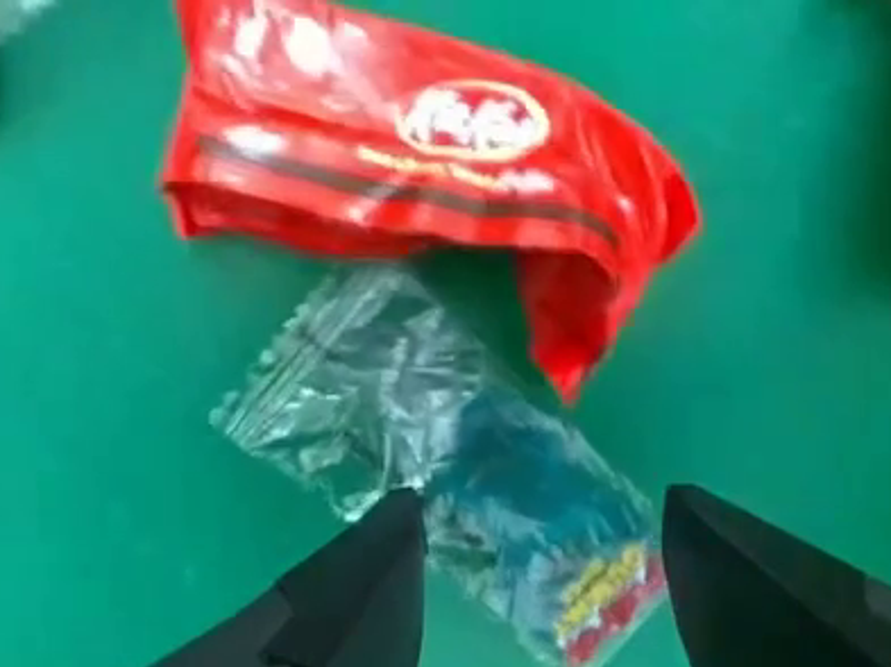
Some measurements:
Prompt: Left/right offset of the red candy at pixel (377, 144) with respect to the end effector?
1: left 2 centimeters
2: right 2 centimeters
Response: 1

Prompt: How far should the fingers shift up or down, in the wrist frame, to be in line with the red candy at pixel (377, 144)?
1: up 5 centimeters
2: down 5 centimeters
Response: 1

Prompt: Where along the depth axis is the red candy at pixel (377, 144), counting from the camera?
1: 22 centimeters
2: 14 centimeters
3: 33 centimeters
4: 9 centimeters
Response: 4

